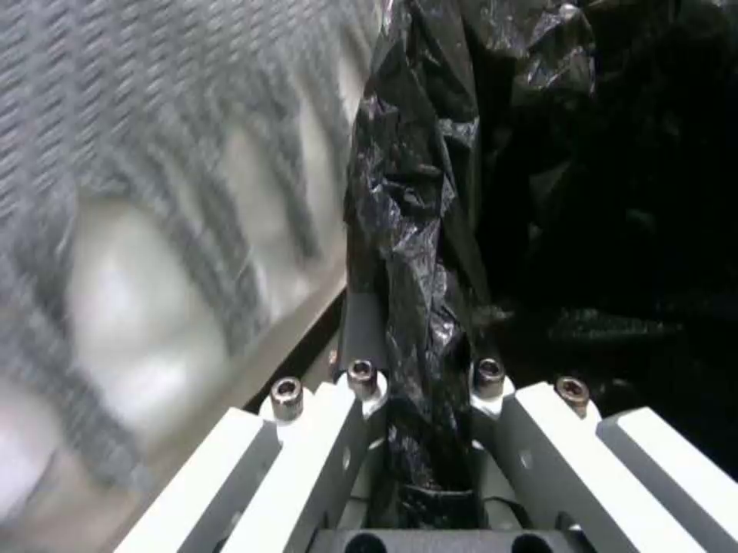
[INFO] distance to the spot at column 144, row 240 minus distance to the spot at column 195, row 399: -25 millimetres
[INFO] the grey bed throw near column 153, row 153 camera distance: 159 millimetres
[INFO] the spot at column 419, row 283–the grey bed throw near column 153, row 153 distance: 125 millimetres
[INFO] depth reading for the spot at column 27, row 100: 128 millimetres
